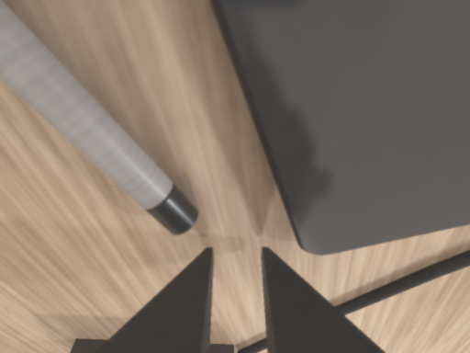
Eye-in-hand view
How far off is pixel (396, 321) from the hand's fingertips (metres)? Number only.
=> 0.109
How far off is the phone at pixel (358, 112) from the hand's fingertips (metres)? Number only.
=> 0.064
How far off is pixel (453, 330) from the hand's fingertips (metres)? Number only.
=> 0.146
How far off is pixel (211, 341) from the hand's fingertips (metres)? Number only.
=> 0.093
